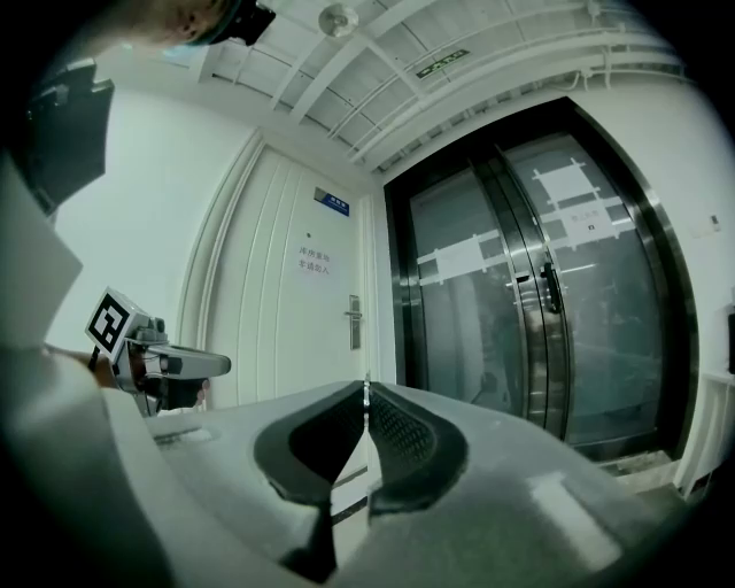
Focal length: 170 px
depth from camera for the point at (384, 224)
Answer:
54 in
depth from camera for the point at (426, 312)
Answer:
46 in
depth from camera for the point at (362, 255)
Answer:
44 in
depth from camera for the point at (463, 191)
Answer:
42 in
